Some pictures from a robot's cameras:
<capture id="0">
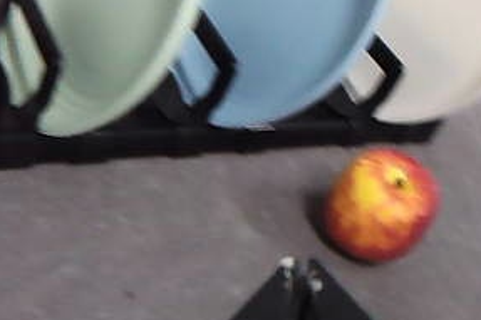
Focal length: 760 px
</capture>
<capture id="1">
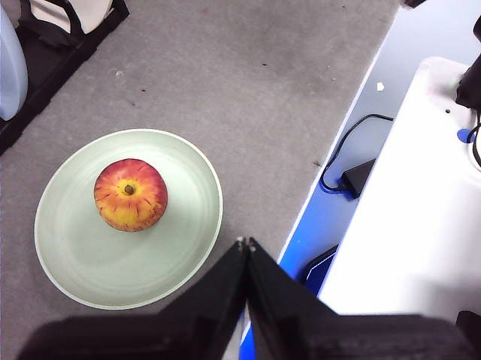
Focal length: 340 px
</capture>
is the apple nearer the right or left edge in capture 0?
Right.
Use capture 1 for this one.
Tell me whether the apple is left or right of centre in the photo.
Left.
